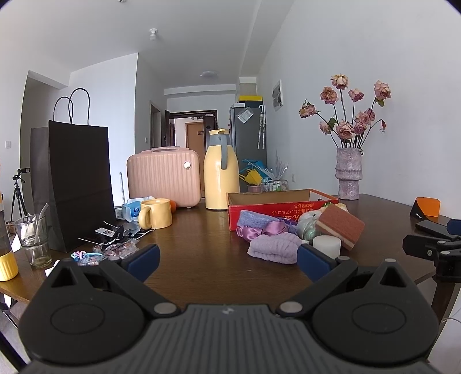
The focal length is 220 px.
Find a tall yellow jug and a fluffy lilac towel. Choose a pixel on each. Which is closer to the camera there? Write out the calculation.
Tall yellow jug: at (221, 164), depth ≈ 78.0 cm
Fluffy lilac towel: at (277, 248), depth ≈ 37.2 cm
Comparison: 37.2 < 78.0
Answer: fluffy lilac towel
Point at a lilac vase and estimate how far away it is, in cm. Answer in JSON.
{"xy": [348, 158], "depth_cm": 85.9}
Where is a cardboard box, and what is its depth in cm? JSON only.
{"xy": [287, 204], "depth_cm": 57.6}
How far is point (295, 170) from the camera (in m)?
2.22
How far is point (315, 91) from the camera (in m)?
1.54
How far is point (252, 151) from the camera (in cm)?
344.6
